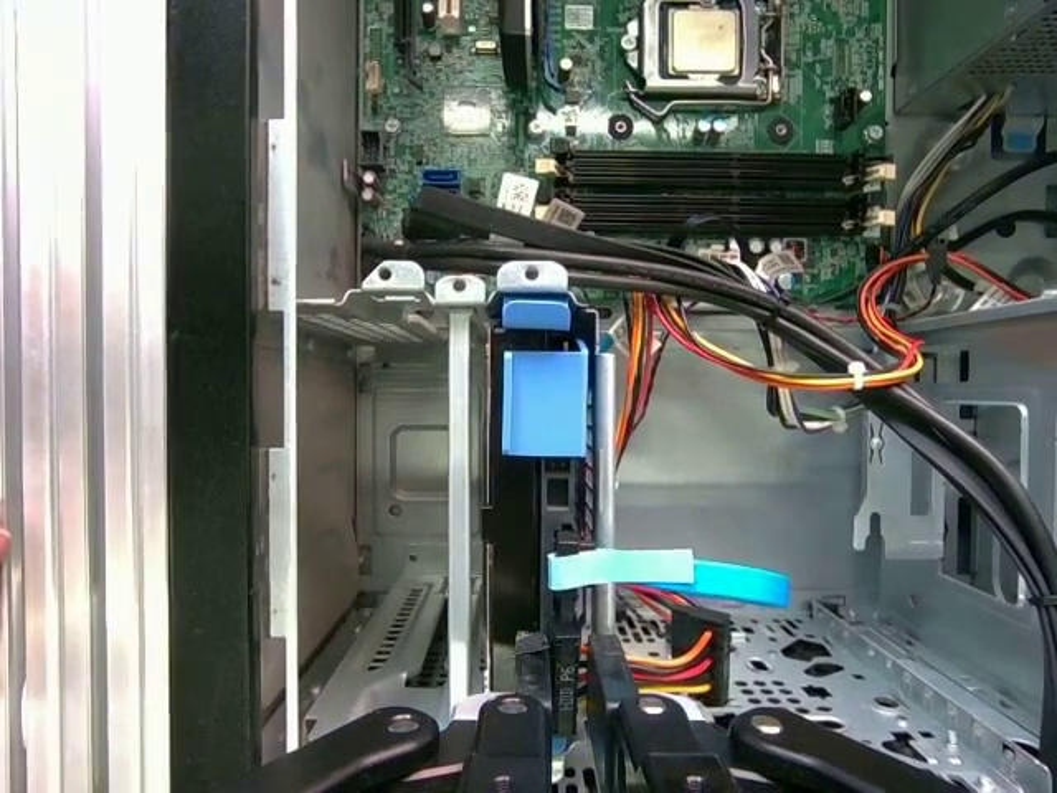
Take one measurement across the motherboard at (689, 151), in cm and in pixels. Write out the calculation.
Physical size ≈ 24.1 cm
Edge pixels: (362, 151), (884, 151)
Size in the image = 884 - 362 = 522 px
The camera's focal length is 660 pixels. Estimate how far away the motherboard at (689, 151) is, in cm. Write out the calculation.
Depth = focal length × physical size / size in the image = 660 × 24.1 / 522 = 30.5 cm
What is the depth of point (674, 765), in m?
0.089
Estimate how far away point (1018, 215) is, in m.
0.312
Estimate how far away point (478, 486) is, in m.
0.170
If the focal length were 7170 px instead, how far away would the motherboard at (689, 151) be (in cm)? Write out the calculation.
Depth = focal length × physical size / size in the image = 7170 × 24.1 / 522 = 331.0 cm
